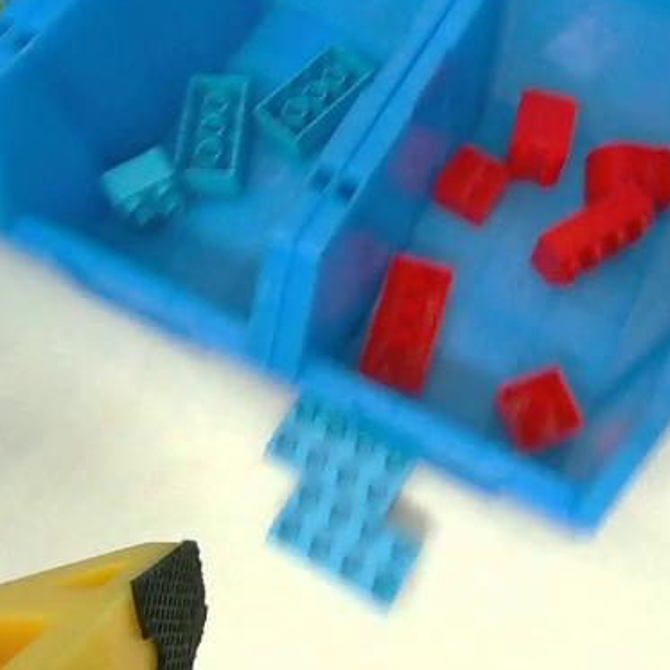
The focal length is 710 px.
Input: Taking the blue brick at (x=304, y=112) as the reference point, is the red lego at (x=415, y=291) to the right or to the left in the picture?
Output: right
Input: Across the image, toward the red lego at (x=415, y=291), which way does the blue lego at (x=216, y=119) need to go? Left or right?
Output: right
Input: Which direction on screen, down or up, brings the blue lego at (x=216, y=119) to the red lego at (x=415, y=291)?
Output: down
